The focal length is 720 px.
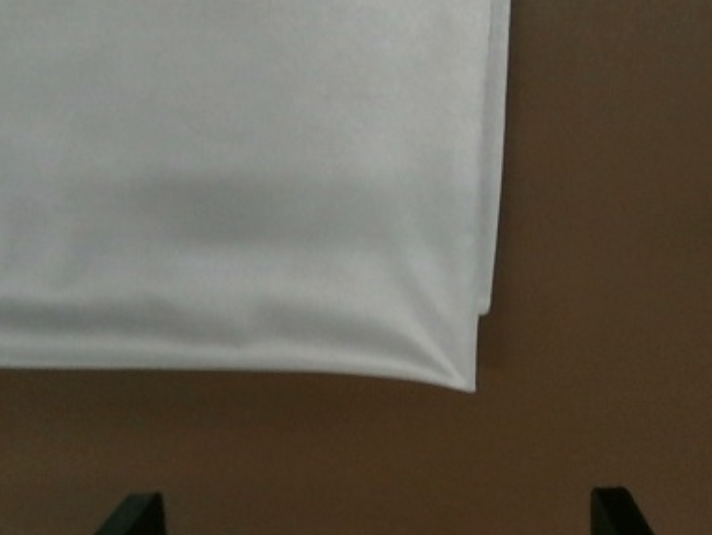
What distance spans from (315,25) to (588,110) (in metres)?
0.140

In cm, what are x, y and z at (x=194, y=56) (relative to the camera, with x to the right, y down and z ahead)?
(-7.7, -10.2, 35.2)

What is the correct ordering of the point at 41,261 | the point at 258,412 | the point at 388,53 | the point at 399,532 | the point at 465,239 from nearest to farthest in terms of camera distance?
the point at 388,53, the point at 465,239, the point at 41,261, the point at 258,412, the point at 399,532

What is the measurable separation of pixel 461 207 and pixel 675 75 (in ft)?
0.408

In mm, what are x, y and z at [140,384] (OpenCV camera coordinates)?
(-125, 68, 440)

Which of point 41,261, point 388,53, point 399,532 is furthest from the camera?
point 399,532

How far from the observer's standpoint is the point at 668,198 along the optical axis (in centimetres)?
36.3

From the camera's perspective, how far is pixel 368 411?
434 millimetres

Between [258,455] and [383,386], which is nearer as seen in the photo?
[383,386]

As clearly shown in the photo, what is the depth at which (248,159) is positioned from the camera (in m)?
0.370

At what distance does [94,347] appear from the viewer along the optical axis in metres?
0.419

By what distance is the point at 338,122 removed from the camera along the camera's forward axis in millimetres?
357

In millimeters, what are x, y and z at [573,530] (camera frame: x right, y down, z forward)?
(140, 169, 458)

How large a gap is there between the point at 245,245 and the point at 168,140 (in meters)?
0.065

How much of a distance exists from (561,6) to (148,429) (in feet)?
1.104

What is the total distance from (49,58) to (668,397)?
380 millimetres

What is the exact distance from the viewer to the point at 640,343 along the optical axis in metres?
0.399

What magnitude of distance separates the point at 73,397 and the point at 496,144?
0.290 m

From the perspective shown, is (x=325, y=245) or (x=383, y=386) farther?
(x=383, y=386)

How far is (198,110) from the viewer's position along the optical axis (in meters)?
0.362

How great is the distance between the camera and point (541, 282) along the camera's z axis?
1.277 ft

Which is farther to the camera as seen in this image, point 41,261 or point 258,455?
point 258,455

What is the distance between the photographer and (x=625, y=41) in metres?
0.333
